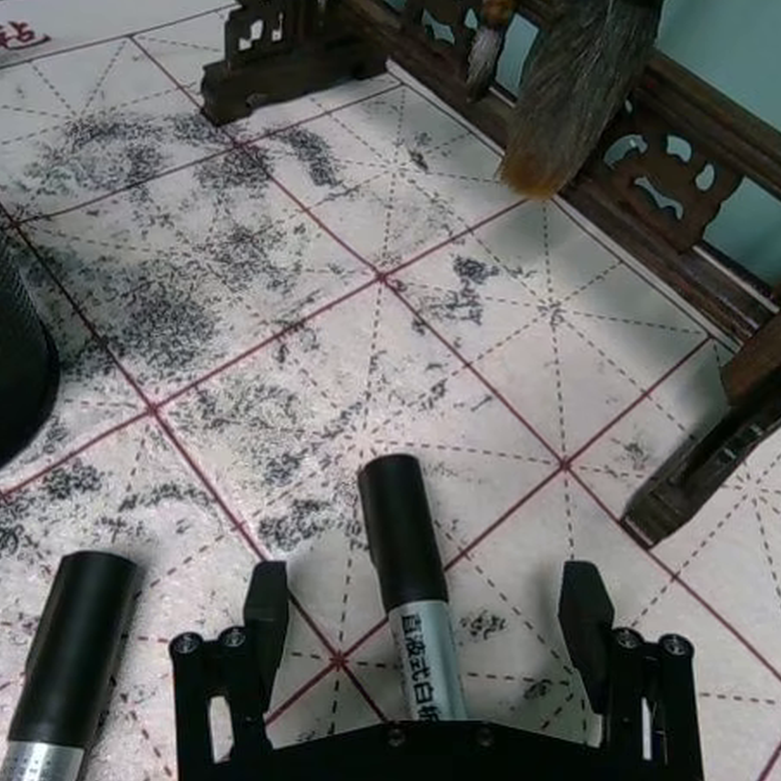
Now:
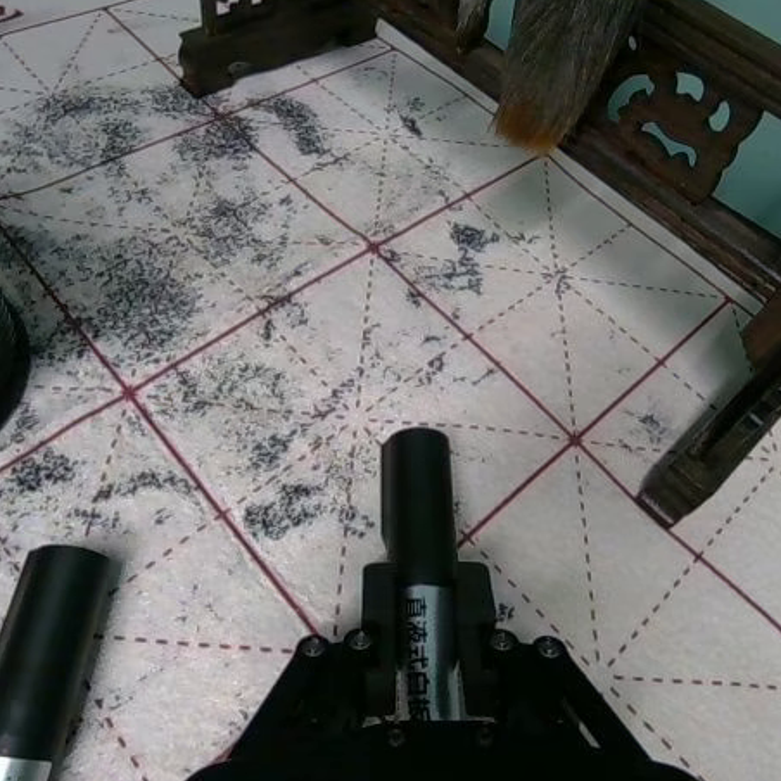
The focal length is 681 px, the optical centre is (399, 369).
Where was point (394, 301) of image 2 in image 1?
[400, 329]
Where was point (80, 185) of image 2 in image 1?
[105, 208]
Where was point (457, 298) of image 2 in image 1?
[458, 327]
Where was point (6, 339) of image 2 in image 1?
[39, 355]
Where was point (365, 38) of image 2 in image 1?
[376, 73]
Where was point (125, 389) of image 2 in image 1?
[148, 406]
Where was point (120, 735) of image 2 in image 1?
[143, 727]
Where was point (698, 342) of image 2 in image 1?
[681, 376]
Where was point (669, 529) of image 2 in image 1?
[649, 551]
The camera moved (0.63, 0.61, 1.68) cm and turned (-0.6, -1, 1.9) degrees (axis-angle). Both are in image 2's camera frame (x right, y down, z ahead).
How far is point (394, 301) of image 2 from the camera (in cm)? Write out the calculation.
Same point in image 1: (400, 329)
Lens distortion: small
With the camera's turn undone = (400, 329) rotated by (0.6, 1, -1.9) degrees = (410, 322)
Parallax in y = 322 - 301 = 21 px
Pixels from centre = 322 - 369 = -47 px
Depth = (focal length × move down - pixels from centre × move ahead) / parallax = (681 × 0.61 - (-47) × 1.68) / 21 = (415.41 - (-78.96)) / 21 = 494.37 / 21 = 23.5 cm
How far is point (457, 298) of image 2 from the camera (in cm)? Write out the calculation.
Same point in image 1: (458, 327)
Lens distortion: small
With the camera's turn undone = (458, 327) rotated by (0.6, 1, -1.9) degrees = (468, 318)
Parallax in y = 318 - 298 = 20 px
Pixels from centre = 318 - 369 = -51 px
Depth = (focal length × move down - pixels from centre × move ahead) / parallax = (681 × 0.61 - (-51) × 1.68) / 20 = (415.41 - (-85.68)) / 20 = 501.09 / 20 = 25.1 cm
